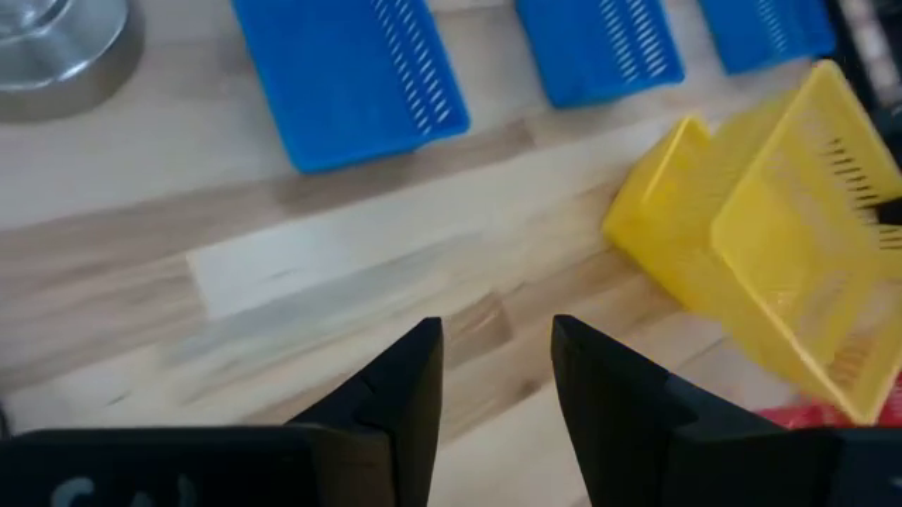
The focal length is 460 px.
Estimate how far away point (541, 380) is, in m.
0.342
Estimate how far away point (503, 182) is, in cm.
35.6
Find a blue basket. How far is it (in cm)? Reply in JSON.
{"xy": [599, 41], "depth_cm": 41.9}
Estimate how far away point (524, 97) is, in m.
0.378
